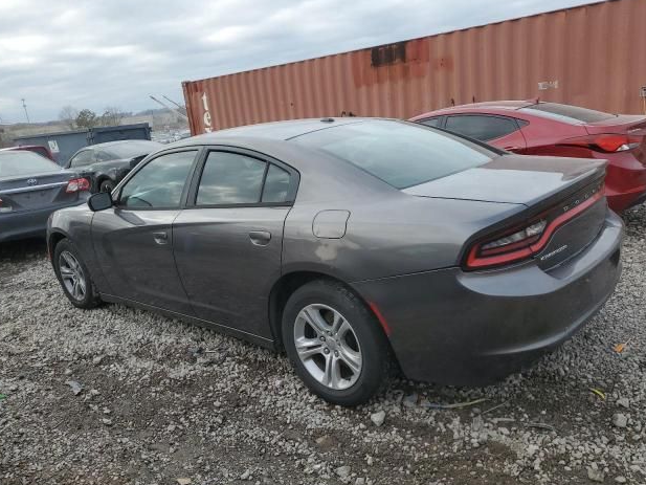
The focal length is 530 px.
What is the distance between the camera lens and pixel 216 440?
2.71 metres

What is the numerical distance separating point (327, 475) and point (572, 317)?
51.5 inches

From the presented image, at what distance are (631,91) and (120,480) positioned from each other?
7.80 m

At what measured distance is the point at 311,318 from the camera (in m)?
2.79

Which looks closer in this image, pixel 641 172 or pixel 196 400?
pixel 196 400

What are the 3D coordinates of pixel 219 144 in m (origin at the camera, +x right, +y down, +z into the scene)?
(-0.65, -0.62, 3.34)

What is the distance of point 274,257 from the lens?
281 centimetres

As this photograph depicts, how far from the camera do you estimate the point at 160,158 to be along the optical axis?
12.5ft

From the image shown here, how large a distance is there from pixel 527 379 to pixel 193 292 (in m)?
2.06

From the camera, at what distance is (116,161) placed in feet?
34.7

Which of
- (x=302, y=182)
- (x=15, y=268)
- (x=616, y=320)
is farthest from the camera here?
(x=15, y=268)

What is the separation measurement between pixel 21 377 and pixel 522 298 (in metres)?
3.29

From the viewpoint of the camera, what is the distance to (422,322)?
2.36 metres

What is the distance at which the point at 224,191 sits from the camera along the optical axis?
3220mm

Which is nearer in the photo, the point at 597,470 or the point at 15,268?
the point at 597,470

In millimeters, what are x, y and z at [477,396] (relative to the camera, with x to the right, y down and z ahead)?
(807, 802, 2779)

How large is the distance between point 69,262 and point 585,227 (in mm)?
4098

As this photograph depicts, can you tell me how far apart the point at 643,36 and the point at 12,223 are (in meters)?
8.44

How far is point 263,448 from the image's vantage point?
261 centimetres

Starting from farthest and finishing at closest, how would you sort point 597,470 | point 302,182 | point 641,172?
1. point 641,172
2. point 302,182
3. point 597,470

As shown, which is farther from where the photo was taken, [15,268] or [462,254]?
[15,268]

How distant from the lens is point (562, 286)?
231 cm

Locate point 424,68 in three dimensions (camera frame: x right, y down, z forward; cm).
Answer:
(173, -296, 909)
